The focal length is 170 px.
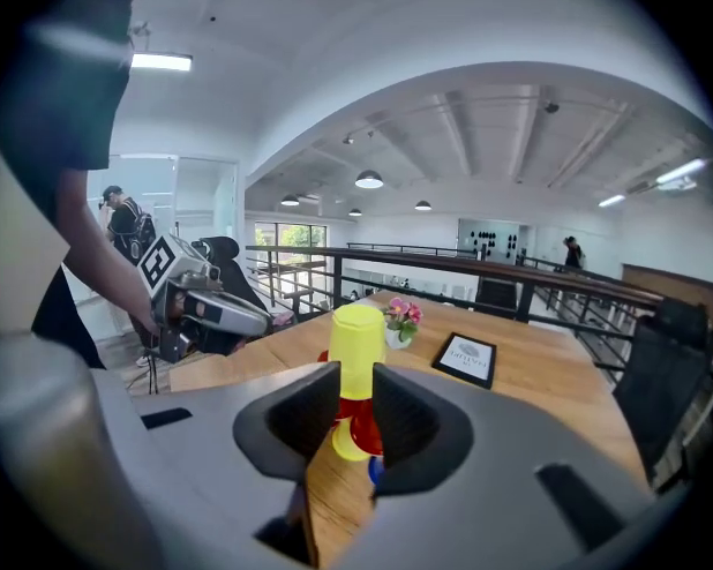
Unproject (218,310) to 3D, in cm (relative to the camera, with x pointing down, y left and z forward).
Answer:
(2.8, 14.7, 15.7)

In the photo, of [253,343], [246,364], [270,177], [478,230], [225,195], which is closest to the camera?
[246,364]

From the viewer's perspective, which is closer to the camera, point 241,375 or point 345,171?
point 241,375

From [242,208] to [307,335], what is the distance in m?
2.765

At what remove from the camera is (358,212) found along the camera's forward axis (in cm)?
624.7

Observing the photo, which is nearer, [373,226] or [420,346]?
[420,346]

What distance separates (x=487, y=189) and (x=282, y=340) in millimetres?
6084

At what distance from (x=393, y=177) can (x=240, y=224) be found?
15.028 ft

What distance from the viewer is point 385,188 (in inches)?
221.99

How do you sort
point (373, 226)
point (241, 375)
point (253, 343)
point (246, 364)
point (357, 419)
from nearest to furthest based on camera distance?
point (357, 419), point (241, 375), point (246, 364), point (253, 343), point (373, 226)

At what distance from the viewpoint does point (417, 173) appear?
14.709 ft

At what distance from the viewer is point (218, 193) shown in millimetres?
2284

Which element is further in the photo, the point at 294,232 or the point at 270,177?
the point at 294,232

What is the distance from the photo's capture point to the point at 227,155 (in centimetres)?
183.6

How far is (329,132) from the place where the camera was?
4.255ft

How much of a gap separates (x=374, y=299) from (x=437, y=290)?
5033 millimetres

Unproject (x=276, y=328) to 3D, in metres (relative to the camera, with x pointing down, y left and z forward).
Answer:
(0.273, 0.502, 1.021)

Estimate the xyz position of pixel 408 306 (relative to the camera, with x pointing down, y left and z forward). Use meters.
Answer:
(0.054, -0.132, 0.424)

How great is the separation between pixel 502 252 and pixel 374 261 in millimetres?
5946

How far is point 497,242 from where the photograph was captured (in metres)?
4.699

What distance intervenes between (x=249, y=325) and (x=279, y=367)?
270 mm

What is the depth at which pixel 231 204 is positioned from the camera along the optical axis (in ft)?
7.373

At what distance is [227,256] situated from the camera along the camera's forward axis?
915 mm
